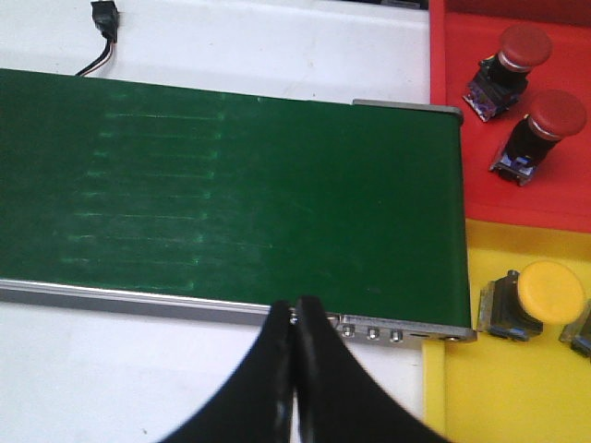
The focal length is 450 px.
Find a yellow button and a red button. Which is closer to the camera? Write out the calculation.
Yellow button: pixel (550, 291), depth ≈ 26.4 cm
Red button: pixel (526, 45), depth ≈ 33.7 cm
Depths: 26.4 < 33.7
Closer to the camera: yellow button
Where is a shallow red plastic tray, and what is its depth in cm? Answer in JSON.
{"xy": [466, 28], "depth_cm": 44.4}
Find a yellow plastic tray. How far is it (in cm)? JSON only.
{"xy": [493, 389], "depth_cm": 31.2}
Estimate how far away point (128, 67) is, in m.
0.417
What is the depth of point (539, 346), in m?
0.324
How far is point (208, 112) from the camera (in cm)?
31.7
